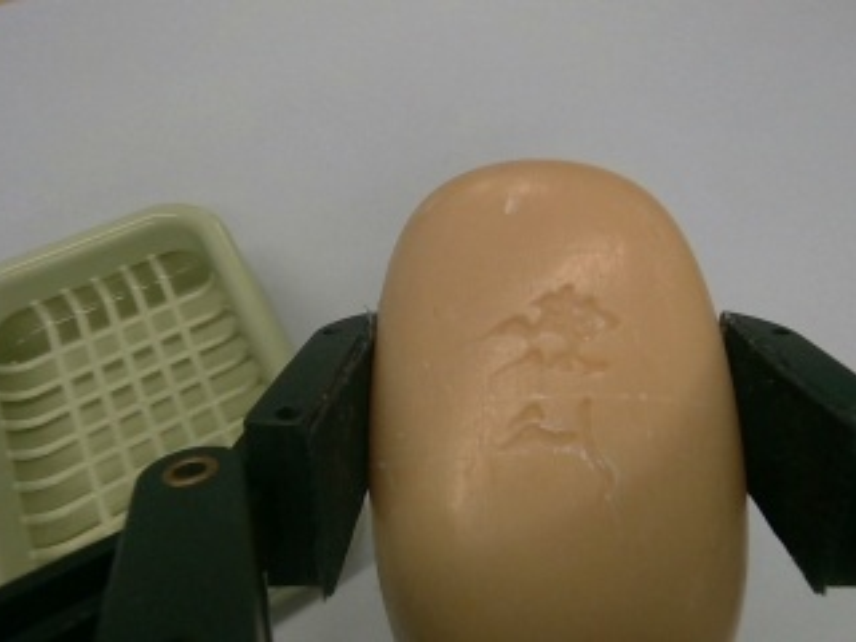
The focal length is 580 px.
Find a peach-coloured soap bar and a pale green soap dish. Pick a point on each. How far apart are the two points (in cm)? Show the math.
Peach-coloured soap bar: pixel (560, 493), depth ~ 7.1 cm
Pale green soap dish: pixel (105, 346), depth ~ 17.6 cm
Gap across the image ~ 12.6 cm
Depth gap = 17.6 - 7.1 = 10.5 cm
Total distance = sqrt(gap across the image**2 + depth gap**2) = sqrt(12.6**2 + 10.5**2) = 16.4 cm
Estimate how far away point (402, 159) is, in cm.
24.2
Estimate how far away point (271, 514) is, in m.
0.068
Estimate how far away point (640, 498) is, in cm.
7.2
